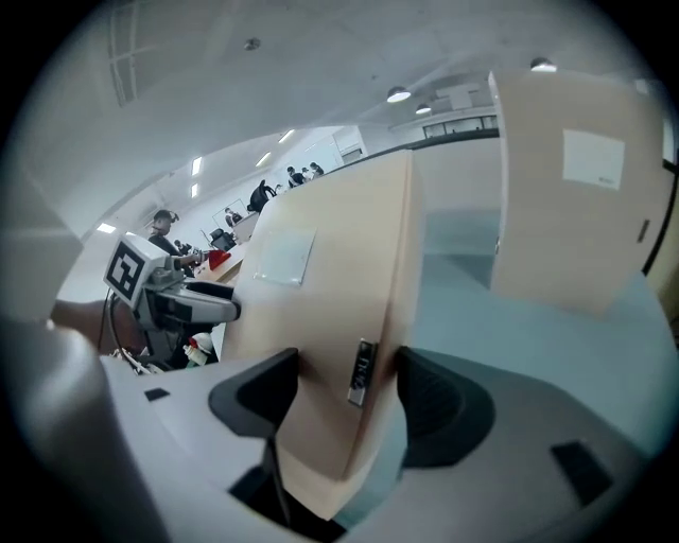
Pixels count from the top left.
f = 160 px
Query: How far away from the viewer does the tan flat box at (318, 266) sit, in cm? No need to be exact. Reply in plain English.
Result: The camera is 10 centimetres from the tan flat box at (318, 266).
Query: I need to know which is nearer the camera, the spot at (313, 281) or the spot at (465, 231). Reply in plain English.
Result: The spot at (313, 281) is closer.
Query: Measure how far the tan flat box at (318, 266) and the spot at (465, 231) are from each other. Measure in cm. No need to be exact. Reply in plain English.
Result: That's roughly 48 centimetres.
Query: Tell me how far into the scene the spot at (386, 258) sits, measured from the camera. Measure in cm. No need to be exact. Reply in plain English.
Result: Close to 8 centimetres.
